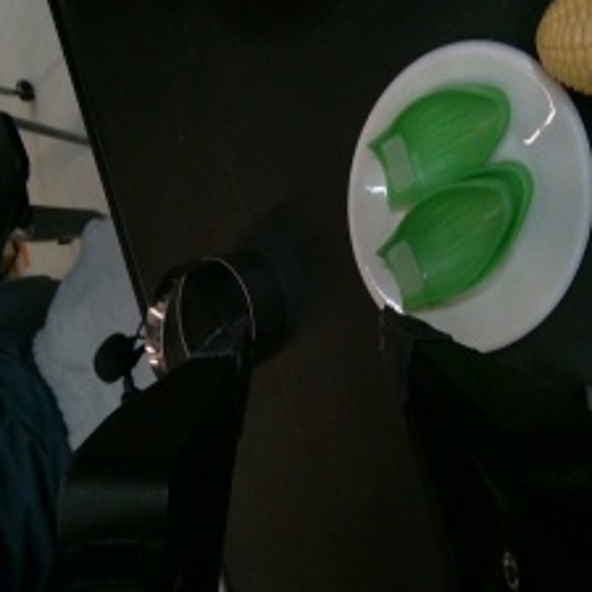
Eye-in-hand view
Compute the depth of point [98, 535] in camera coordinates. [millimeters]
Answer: 71
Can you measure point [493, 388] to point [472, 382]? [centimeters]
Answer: 0.4
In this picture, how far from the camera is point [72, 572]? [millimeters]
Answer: 69
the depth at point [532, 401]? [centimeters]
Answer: 8.3
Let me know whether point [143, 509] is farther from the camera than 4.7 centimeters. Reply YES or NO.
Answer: YES
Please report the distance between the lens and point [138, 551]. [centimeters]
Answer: 7.1
